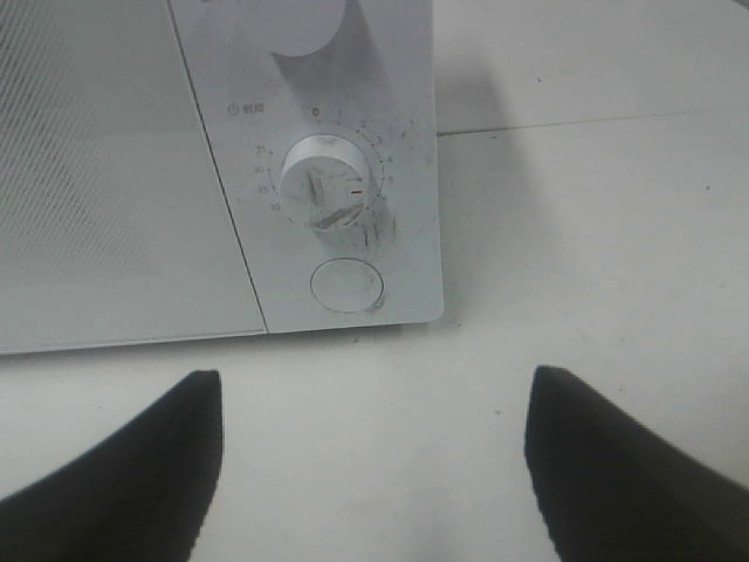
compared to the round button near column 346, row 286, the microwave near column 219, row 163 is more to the left in this shot.
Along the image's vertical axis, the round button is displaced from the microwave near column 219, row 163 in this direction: down.
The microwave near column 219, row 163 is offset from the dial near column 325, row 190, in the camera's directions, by 47 millimeters left, 13 millimeters up and 13 millimeters forward.
